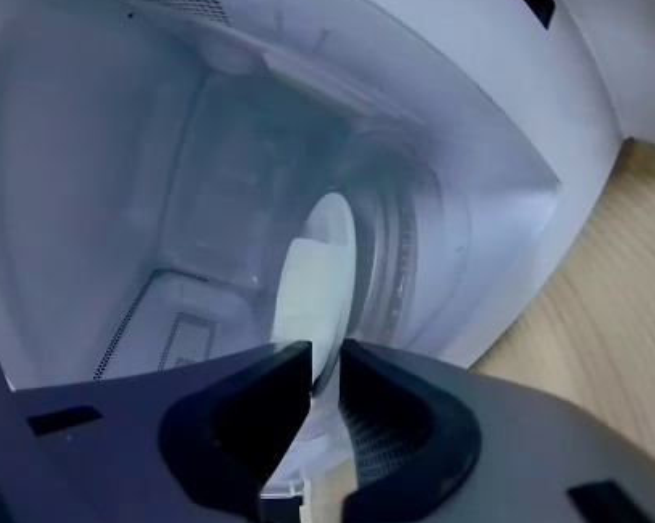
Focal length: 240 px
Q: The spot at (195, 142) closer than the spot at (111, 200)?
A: No.
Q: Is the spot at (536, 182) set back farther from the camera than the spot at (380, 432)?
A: No.
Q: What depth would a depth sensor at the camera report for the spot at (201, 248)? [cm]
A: ~32.3 cm.
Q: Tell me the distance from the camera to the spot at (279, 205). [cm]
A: ~30.8 cm.
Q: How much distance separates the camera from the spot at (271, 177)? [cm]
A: ~28.9 cm.
